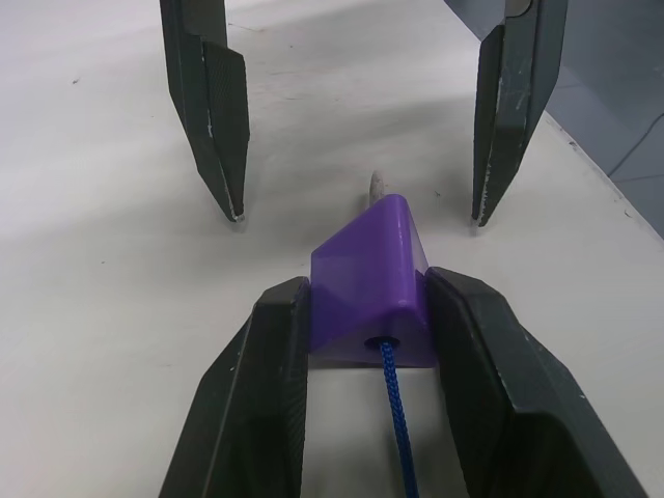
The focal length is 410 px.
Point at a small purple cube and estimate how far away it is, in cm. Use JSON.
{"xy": [370, 281], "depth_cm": 8.3}
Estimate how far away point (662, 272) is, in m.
0.101
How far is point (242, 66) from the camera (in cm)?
12.0
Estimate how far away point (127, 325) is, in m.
0.110
